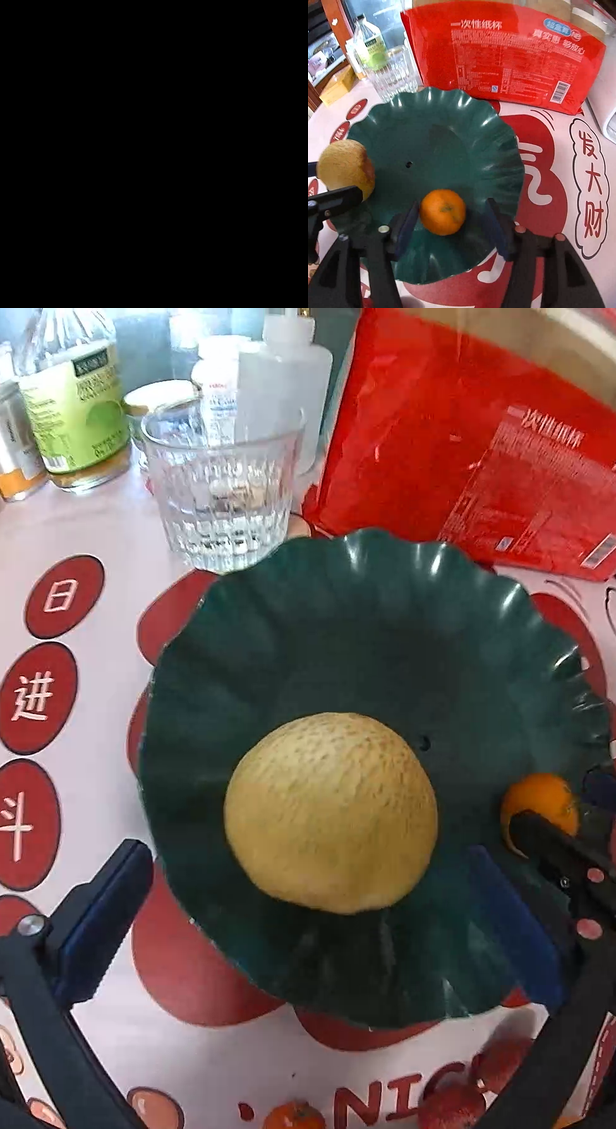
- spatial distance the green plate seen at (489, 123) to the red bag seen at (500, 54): 8.7cm
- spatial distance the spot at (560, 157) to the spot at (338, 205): 23.3cm
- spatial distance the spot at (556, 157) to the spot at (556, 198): 5.5cm
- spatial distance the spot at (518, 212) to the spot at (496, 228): 6.3cm
